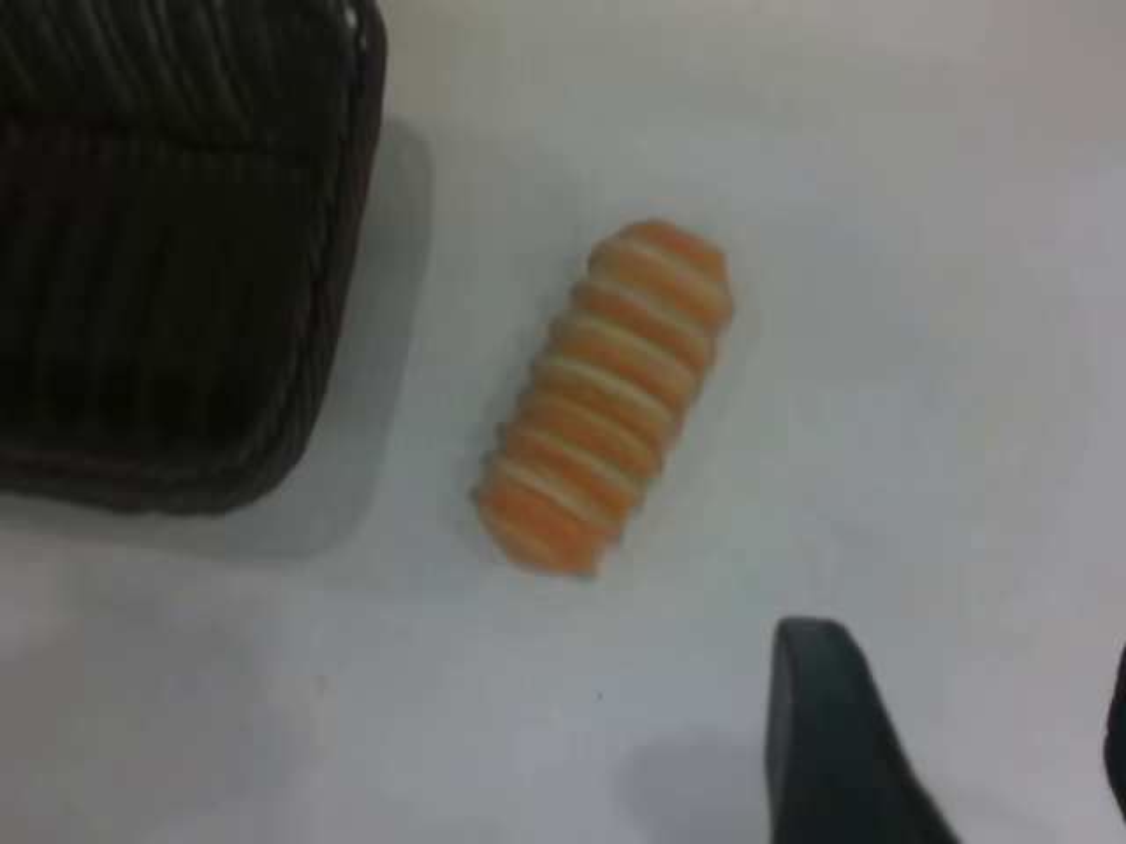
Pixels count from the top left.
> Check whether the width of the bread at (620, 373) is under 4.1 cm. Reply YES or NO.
NO.
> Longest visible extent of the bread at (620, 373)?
14 cm.
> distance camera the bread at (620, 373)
40 cm.
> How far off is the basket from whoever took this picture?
46 cm.
